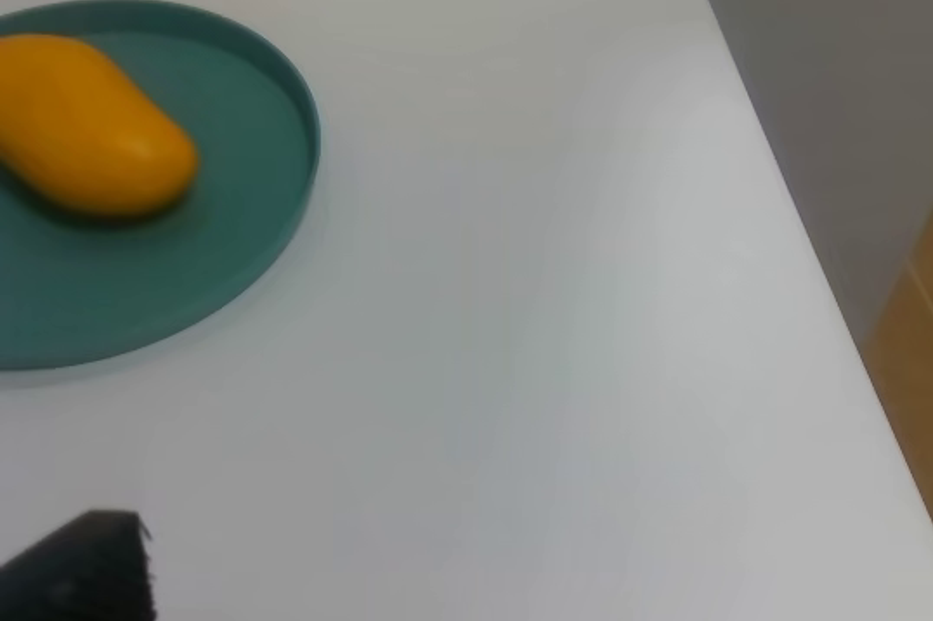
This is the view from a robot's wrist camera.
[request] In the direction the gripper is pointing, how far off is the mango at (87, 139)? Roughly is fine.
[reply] 0.36 m
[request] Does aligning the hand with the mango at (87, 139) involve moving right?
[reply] nope
